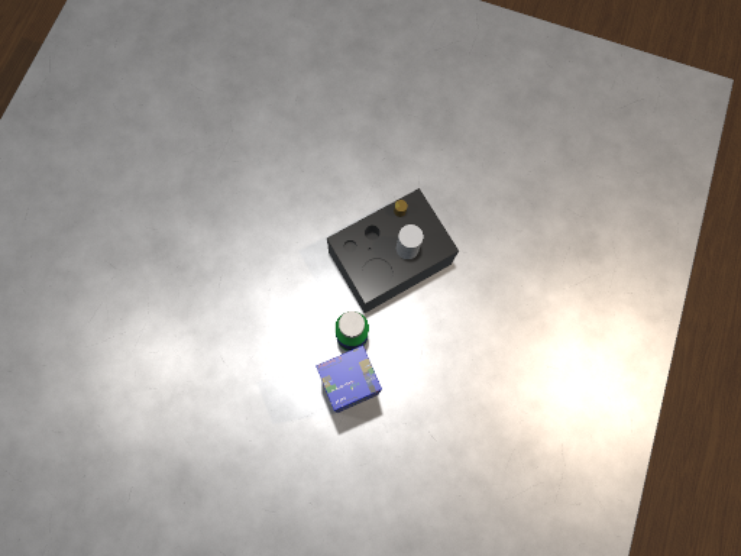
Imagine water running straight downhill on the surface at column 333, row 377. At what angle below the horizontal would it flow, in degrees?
0

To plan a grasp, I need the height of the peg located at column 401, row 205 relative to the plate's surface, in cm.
2.0

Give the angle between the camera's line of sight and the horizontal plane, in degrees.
76

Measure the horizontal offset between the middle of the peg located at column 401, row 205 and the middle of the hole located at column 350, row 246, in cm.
8.0

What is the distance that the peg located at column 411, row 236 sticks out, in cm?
5.1

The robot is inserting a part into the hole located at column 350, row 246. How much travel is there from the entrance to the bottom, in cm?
0.8

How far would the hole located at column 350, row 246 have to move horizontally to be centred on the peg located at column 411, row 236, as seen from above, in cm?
7.3

